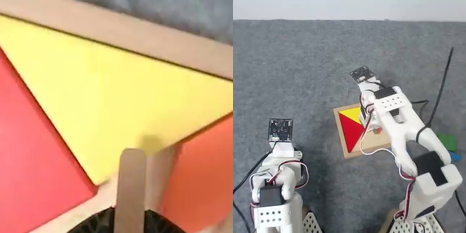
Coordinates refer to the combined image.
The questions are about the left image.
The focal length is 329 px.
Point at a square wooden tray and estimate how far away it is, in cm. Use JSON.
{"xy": [130, 35], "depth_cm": 11.1}
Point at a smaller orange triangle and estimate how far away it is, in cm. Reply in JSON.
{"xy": [210, 181], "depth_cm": 12.5}
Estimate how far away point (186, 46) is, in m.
0.112
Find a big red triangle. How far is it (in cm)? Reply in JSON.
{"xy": [14, 167], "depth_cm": 12.7}
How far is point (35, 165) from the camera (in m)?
0.126
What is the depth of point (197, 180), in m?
0.125
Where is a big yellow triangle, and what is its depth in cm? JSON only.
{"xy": [123, 87], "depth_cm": 11.6}
